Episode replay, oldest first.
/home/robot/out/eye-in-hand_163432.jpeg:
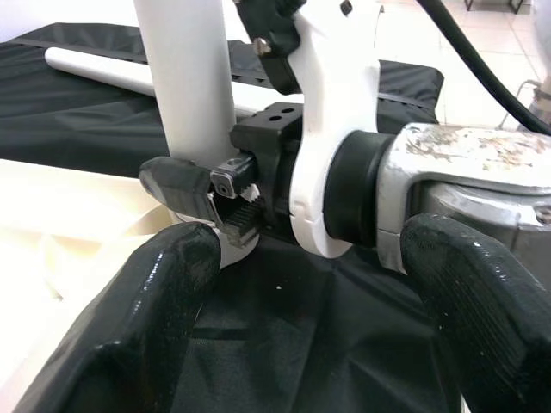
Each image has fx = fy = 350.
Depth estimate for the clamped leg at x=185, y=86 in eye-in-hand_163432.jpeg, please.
15.5 centimeters
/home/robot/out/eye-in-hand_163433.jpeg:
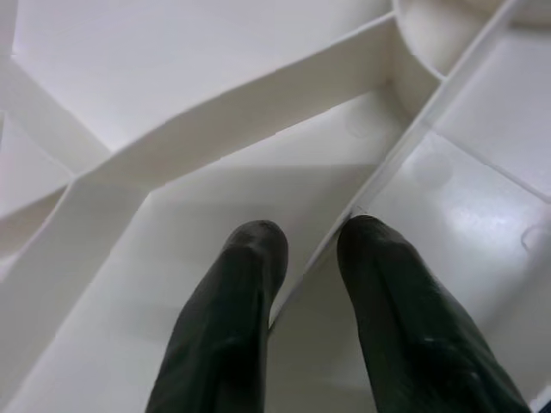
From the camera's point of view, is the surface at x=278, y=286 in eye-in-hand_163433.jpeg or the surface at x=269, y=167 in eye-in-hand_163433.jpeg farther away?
the surface at x=269, y=167 in eye-in-hand_163433.jpeg
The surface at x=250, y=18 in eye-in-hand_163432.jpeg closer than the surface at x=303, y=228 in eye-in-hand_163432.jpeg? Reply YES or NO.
YES
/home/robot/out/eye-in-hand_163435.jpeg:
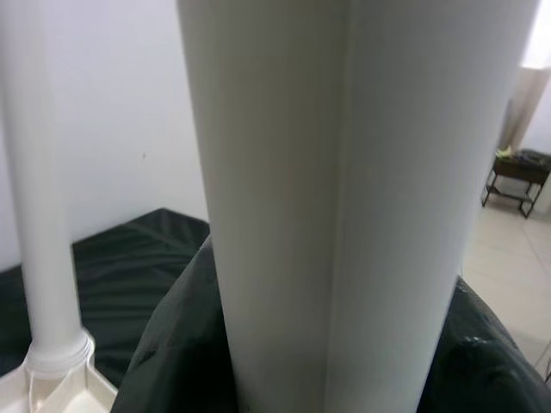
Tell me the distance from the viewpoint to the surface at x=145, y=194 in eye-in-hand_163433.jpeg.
14.1 centimeters
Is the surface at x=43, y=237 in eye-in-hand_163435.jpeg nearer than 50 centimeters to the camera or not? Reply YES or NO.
YES
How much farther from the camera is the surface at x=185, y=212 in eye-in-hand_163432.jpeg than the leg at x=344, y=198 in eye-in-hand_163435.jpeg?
11.5 centimeters
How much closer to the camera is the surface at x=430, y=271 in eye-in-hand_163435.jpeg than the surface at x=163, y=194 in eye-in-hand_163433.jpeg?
8.2 centimeters
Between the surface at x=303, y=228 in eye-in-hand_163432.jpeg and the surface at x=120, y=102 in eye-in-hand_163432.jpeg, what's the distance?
29.8 centimeters
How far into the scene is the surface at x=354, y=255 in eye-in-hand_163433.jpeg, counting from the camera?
8.5 centimeters
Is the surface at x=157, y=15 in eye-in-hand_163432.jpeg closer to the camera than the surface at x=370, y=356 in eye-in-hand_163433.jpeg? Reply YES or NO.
NO
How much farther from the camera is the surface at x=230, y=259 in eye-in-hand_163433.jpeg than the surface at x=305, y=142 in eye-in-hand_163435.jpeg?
2.2 centimeters
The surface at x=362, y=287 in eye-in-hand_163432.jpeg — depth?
20.9 centimeters
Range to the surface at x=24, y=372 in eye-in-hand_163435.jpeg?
32.6 centimeters
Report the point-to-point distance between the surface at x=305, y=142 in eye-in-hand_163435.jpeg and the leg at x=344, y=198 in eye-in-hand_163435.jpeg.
1.0 centimeters
